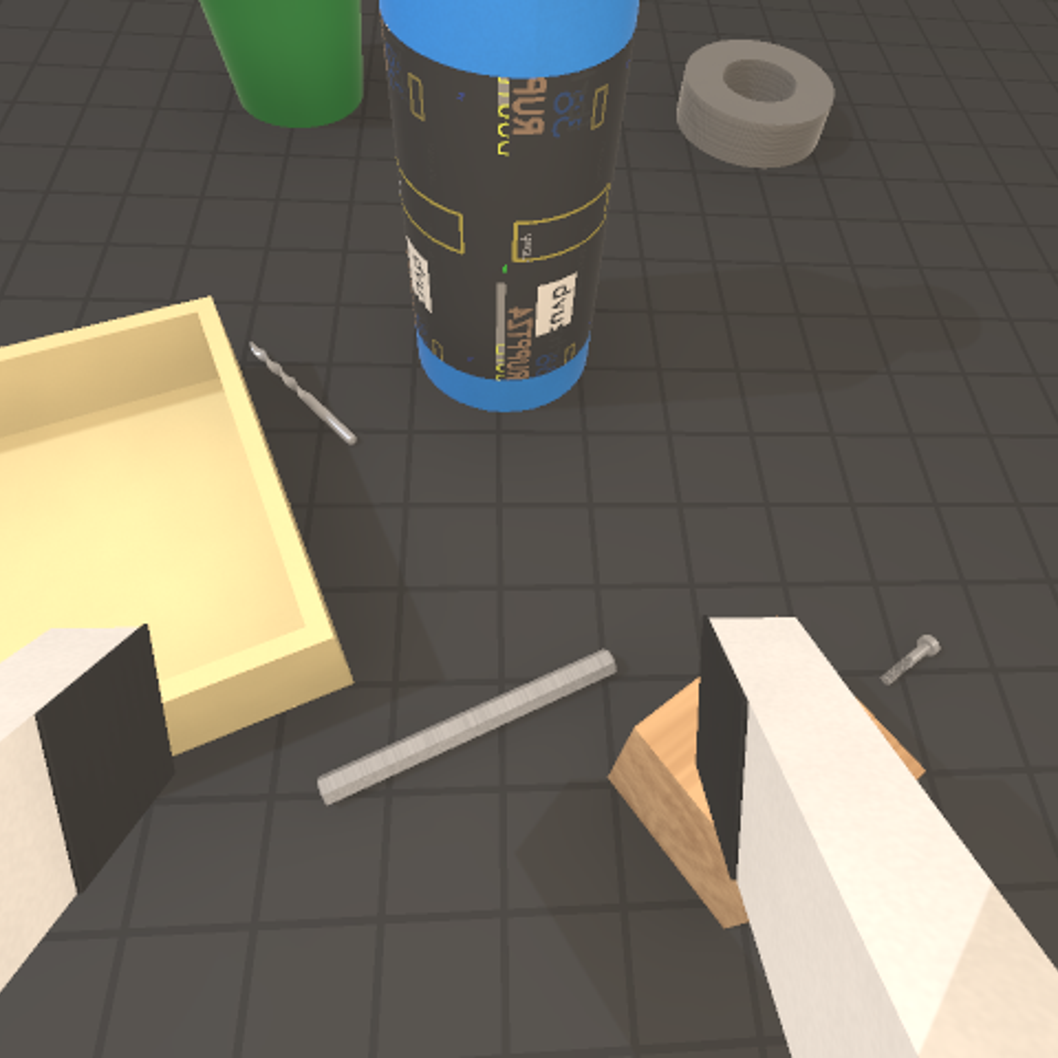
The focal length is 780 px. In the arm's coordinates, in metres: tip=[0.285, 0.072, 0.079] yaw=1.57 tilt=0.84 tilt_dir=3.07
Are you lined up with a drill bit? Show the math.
Drill bit: at (307, 397)
Where the gripper would land if lowered vertically: (456, 820)
Gap right in the image ~ -0.053 m
Gap up in the image ~ 0.125 m
Image right, in the arm's axes = (cos(yaw), sin(yaw)) = (cos(1.57), sin(1.57)) = (0.001, 1.000)
Image up, in the arm's axes = (-sin(yaw), cos(yaw)) = (-1.000, 0.001)
Move = gap right * image right + gap up * image up = -0.053 * (0.001, 1.000) + 0.125 * (-1.000, 0.001) = (-0.125, -0.053) m
Target = tip + move = (0.285, 0.072) + (-0.125, -0.053) = (0.160, 0.019) m
Distance to move = sqrt((-0.125)**2 + (-0.053)**2) = 0.136 m
Lined up (within 0.02 m)? 0.136 >= 0.02, so no
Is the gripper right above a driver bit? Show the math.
Driver bit: at (463, 726)
Where the gripper would land if lowered vertically: (456, 820)
Gap right in the image ~ 0.001 m
Gap up in the image ~ 0.021 m
Image right, in the arm's axes = (cos(yaw), sin(yaw)) = (cos(1.57), sin(1.57)) = (0.001, 1.000)
Image up, in the arm's axes = (-sin(yaw), cos(yaw)) = (-1.000, 0.001)
Move = gap right * image right + gap up * image up = 0.001 * (0.001, 1.000) + 0.021 * (-1.000, 0.001) = (-0.021, 0.001) m
Target = tip + move = (0.285, 0.072) + (-0.021, 0.001) = (0.264, 0.073) m
Distance to move = sqrt((-0.021)**2 + 0.001**2) = 0.021 m
Lined up (within 0.02 m)? 0.021 >= 0.02, so no
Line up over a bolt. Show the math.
Bolt: at (922, 649)
Where the gripper would land if lowered vertically: (456, 820)
Gap right in the image ~ 0.125 m
Gap up in the image ~ 0.043 m
Image right, in the arm's axes = (cos(yaw), sin(yaw)) = (cos(1.57), sin(1.57)) = (0.001, 1.000)
Image up, in the arm's axes = (-sin(yaw), cos(yaw)) = (-1.000, 0.001)
Move = gap right * image right + gap up * image up = 0.125 * (0.001, 1.000) + 0.043 * (-1.000, 0.001) = (-0.043, 0.125) m
Target = tip + move = (0.285, 0.072) + (-0.043, 0.125) = (0.242, 0.197) m
Distance to move = sqrt((-0.043)**2 + 0.125**2) = 0.132 m
Lined up already (within 0.02 m)? 0.132 >= 0.02, so no
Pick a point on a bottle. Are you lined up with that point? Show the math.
Bottle: at (505, 184)
Where the gripper would land if lowered vertically: (456, 820)
Gap right in the image ~ 0.008 m
Gap up in the image ~ 0.125 m
Image right, in the arm's axes = (cos(yaw), sin(yaw)) = (cos(1.57), sin(1.57)) = (0.001, 1.000)
Image up, in the arm's axes = (-sin(yaw), cos(yaw)) = (-1.000, 0.001)
Move = gap right * image right + gap up * image up = 0.008 * (0.001, 1.000) + 0.125 * (-1.000, 0.001) = (-0.125, 0.008) m
Target = tip + move = (0.285, 0.072) + (-0.125, 0.008) = (0.160, 0.080) m
Distance to move = sqrt((-0.125)**2 + 0.008**2) = 0.125 m
Lined up (within 0.02 m)? 0.125 >= 0.02, so no
